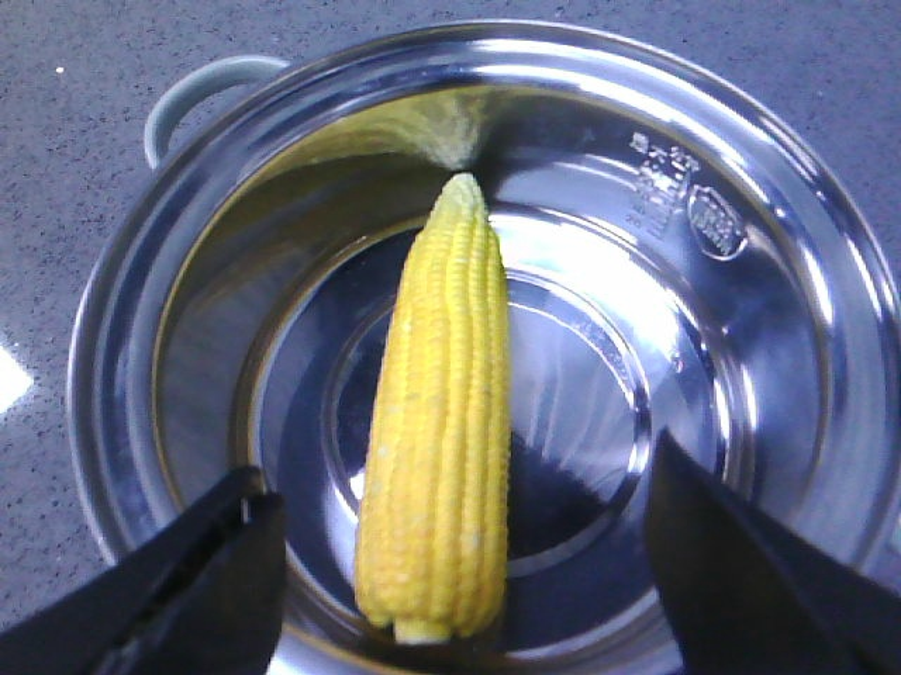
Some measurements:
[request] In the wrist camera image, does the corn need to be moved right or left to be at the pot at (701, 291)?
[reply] right
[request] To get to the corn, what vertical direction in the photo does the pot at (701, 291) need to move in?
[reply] down
